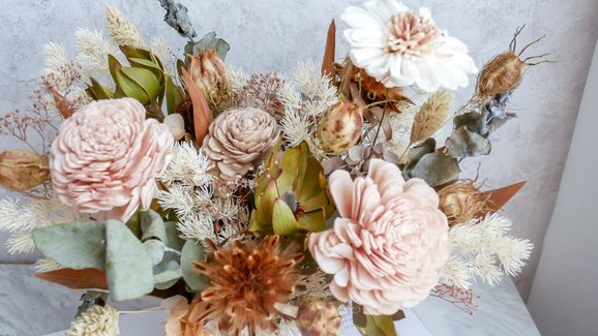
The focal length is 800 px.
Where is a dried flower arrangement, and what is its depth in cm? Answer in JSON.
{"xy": [259, 184], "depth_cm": 36.6}
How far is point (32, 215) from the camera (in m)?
0.383
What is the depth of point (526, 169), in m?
0.599
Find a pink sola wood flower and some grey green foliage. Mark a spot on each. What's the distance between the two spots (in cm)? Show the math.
Pink sola wood flower: at (383, 240), depth ~ 32.9 cm
Grey green foliage: at (124, 252), depth ~ 33.1 cm
Difference in the image plane ~ 10.7 cm
Depth difference = 33.1 - 32.9 = 0.2 cm
Straight-line distance = sqrt(difference in the image plane**2 + depth difference**2) = sqrt(10.7**2 + 0.2**2) = 10.7 cm
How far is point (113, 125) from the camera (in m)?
0.338
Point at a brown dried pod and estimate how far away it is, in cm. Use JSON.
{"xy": [506, 68], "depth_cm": 35.4}
